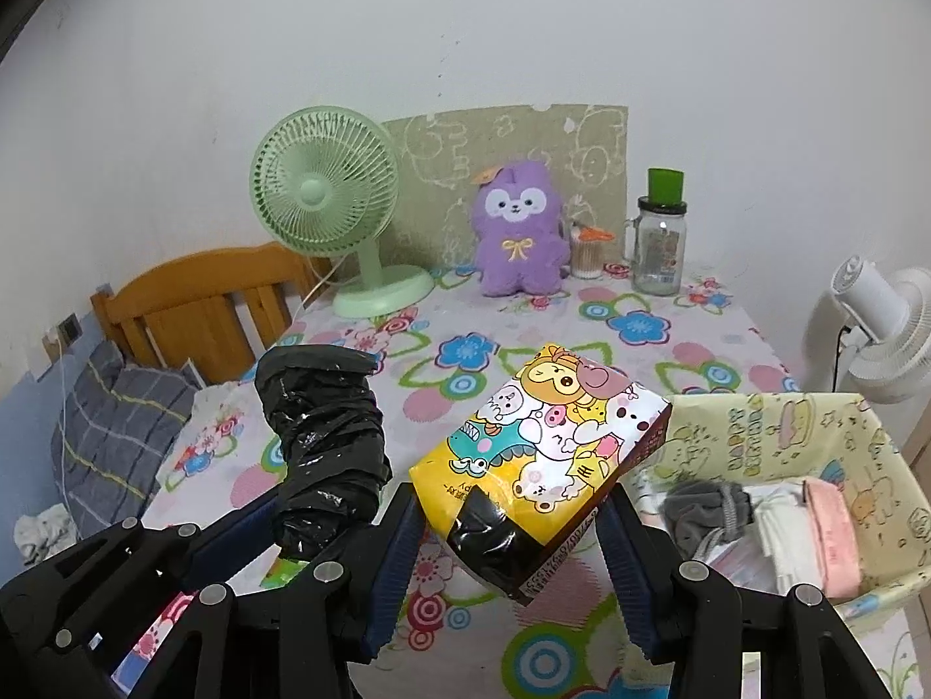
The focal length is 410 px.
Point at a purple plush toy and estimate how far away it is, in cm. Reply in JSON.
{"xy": [519, 236], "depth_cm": 54.9}
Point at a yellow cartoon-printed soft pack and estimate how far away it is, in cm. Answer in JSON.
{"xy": [547, 447], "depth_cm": 11.3}
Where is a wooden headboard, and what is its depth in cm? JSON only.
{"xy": [205, 309], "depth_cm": 75.3}
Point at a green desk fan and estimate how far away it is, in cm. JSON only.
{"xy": [330, 203], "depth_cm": 43.2}
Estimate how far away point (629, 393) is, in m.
0.117
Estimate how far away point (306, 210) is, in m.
0.430
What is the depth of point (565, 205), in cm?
63.0
